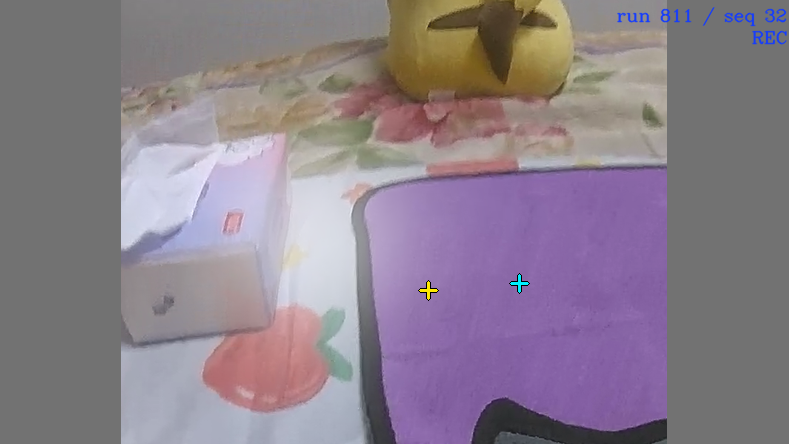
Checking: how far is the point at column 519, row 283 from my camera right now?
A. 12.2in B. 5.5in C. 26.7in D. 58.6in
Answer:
A
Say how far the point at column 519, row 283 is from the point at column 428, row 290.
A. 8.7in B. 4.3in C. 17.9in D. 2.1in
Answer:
D
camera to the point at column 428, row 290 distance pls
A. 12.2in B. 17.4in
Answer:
A
